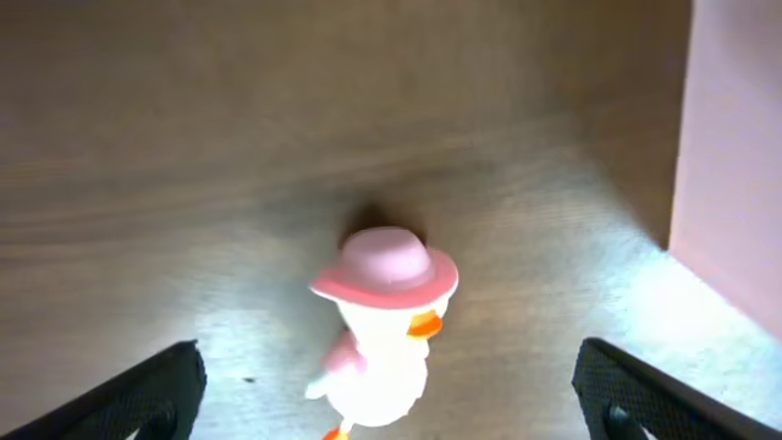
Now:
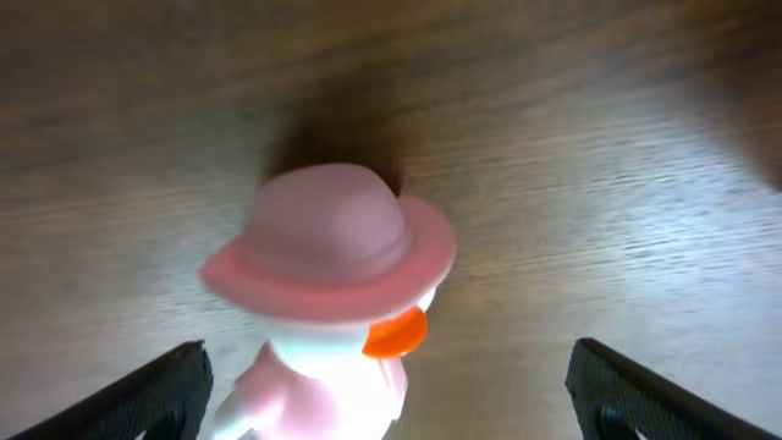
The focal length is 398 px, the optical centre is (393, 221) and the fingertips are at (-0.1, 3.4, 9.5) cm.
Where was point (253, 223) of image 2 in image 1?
[343, 262]
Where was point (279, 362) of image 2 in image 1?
[352, 345]
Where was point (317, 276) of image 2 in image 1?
[383, 289]
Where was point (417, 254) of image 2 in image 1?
[437, 280]
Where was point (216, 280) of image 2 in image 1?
[323, 287]
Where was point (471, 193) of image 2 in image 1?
[469, 247]
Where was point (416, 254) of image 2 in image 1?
[436, 280]
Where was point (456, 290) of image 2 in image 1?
[461, 310]
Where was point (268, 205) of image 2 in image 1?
[351, 248]
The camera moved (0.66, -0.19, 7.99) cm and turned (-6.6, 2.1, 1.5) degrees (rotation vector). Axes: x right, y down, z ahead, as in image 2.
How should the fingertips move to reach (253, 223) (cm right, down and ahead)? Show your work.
In image 1: (343, 262)
Lens distortion: small
With the camera's turn undone = (343, 262) rotated by (6.6, -2.1, -1.5) degrees = (329, 218)
Shift in x = 329 - 253 = 76 px
Pixels from centre = 329 - 393 = -64 px
Depth = (focal length * move right - pixels from centre * move ahead) / shift = (398 * 0.66 - (-64) * 7.99) / 76 = (262.68 - (-511.36)) / 76 = 774.04 / 76 = 10.2 cm
Right of the camera = (x - centre x) * depth / focal length = (253 - 393) * 10.2 / 398 = -3.6 cm
Down from the camera = (y - centre y) * depth / focal length = (223 - 221) * 10.2 / 398 = 0.1 cm
Offset = (right, down, depth) - fingertips = (-3.6, 0.1, 10.2) - (-0.1, 3.4, 9.5) = (-3.5, -3.3, 0.7) cm
Is that point where the fingertips would close? no
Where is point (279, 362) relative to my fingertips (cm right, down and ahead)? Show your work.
In image 1: (352, 345)
Lens distortion: small
With the camera's turn undone = (352, 345) rotated by (6.6, -2.1, -1.5) degrees = (341, 298)
Shift in y = 298 - 362 = -64 px
Pixels from centre = 298 - 221 = 77 px
Depth = (focal length * move down - pixels from centre * move ahead) / shift = (398 * (-0.19) - 77 * 7.99) / (-64) = (-75.62 - 615.23) / (-64) = -690.85 / (-64) = 10.8 cm
Right of the camera = (x - centre x) * depth / focal length = (279 - 393) * 10.8 / 398 = -3.1 cm
Down from the camera = (y - centre y) * depth / focal length = (362 - 221) * 10.8 / 398 = 3.8 cm
Offset = (right, down, depth) - fingertips = (-3.1, 3.8, 10.8) - (-0.1, 3.4, 9.5) = (-3.0, 0.4, 1.3) cm
Is that point where the fingertips would close? maybe
